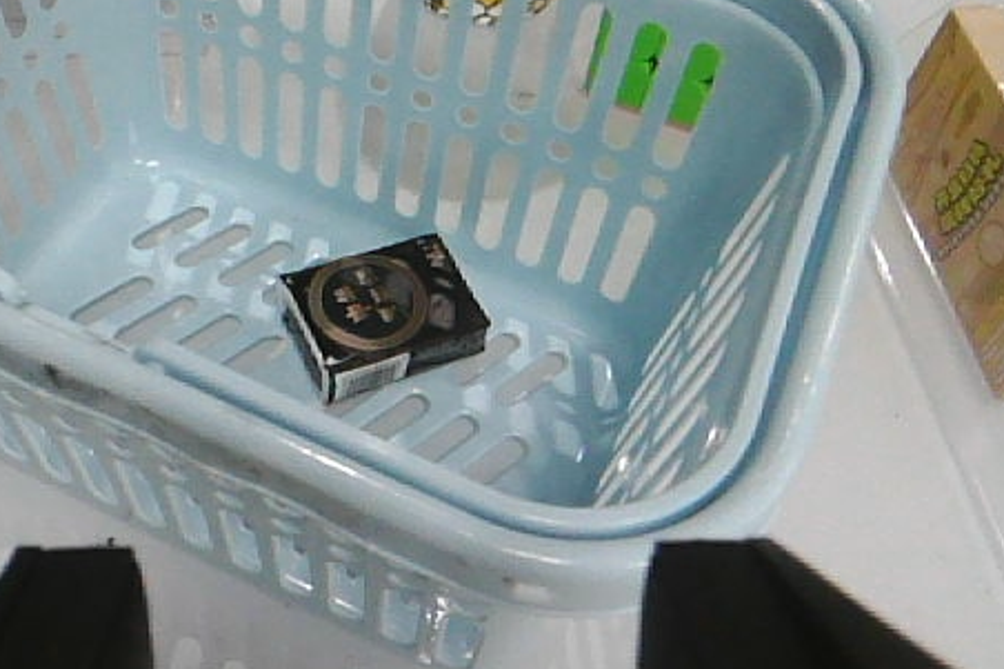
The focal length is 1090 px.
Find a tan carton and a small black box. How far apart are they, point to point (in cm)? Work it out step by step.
Tan carton: at (1000, 198), depth ~ 45.3 cm
Small black box: at (383, 321), depth ~ 43.7 cm
Gap across the image ~ 25.9 cm
Depth gap = 45.3 - 43.7 = 1.6 cm
Straight-line distance = sqrt(gap across the image**2 + depth gap**2) = sqrt(25.9**2 + 1.6**2) = 25.9 cm
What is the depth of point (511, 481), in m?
0.43
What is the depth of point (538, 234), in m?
0.45
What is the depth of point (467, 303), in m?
0.45
